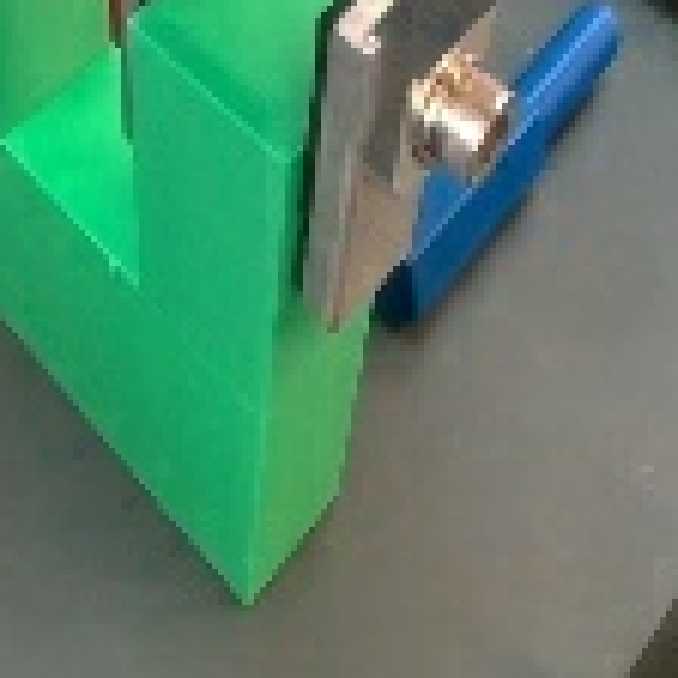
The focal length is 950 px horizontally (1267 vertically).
Operator: Depth estimate for point <426, 366>, please. Measure in centimetres.
Robot: 23 centimeters
Operator: Is point <335, 511> nearer the camera than point <196, 39> is? True or false?
Robot: False
Operator: Work out whether point <257, 402> or point <596, 396> is the more distant one.
Robot: Point <596, 396>
Operator: Are the camera and point <499, 572> more than 16 centimeters apart? True or false?
Robot: True
Operator: At what distance from the camera does point <438, 402> appear? Measure in centimetres.
Robot: 23 centimeters
